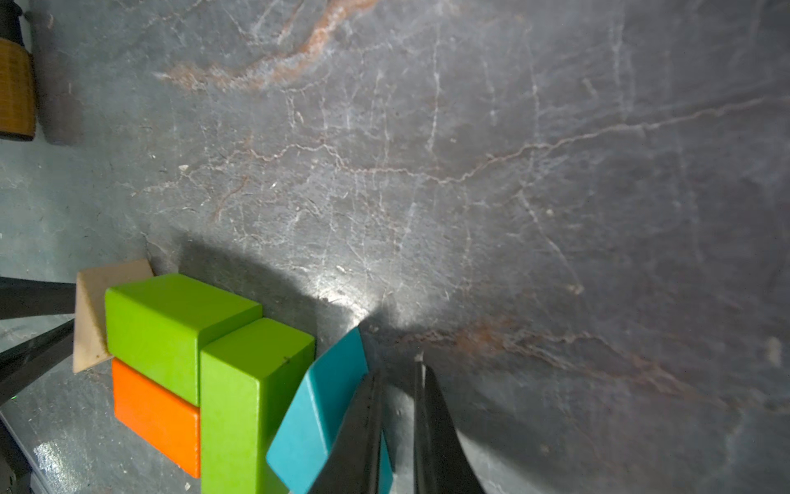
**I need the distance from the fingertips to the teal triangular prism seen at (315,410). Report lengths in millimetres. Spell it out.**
thirty millimetres

